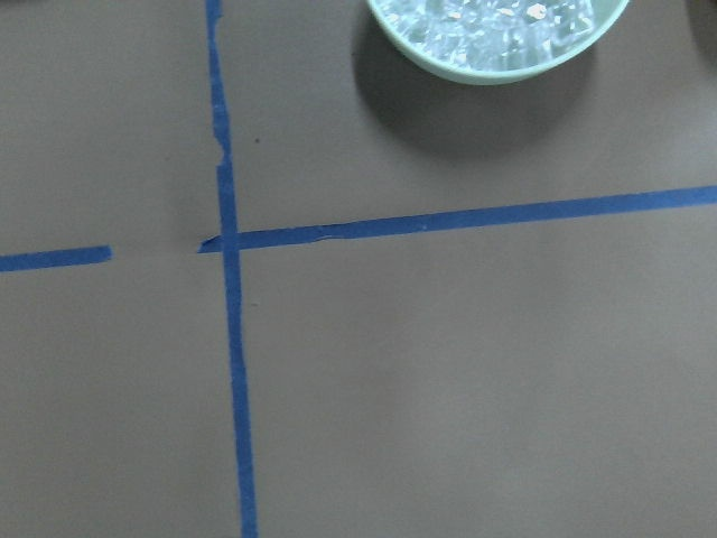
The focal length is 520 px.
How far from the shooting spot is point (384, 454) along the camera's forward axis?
297 mm

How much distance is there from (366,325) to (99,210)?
173mm

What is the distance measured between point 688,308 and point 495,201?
0.401 ft

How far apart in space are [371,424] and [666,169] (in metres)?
0.22

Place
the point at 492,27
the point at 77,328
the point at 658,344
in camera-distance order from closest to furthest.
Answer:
the point at 492,27 < the point at 658,344 < the point at 77,328

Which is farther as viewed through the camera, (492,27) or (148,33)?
(148,33)

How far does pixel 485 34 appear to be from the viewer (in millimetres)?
263

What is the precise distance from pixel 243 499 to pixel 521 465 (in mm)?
161

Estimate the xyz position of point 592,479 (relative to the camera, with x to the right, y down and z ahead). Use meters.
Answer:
(0.130, 0.119, 0.290)

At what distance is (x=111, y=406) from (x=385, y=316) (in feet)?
0.56

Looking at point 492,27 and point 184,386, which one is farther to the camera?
point 184,386

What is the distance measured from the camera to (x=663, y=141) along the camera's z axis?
289 millimetres

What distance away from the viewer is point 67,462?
0.31 meters

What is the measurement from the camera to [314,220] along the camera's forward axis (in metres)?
0.30

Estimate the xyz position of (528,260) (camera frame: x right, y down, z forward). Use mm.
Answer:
(95, -4, 293)

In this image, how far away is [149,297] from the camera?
0.31m

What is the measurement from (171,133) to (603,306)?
10.54 inches

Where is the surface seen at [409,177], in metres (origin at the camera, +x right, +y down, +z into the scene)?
(0.028, -0.052, 0.298)

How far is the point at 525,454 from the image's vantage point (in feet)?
0.96

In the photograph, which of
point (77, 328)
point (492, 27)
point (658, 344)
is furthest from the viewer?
point (77, 328)

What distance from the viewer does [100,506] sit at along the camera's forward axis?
30.7 centimetres

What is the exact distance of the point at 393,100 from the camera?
298mm
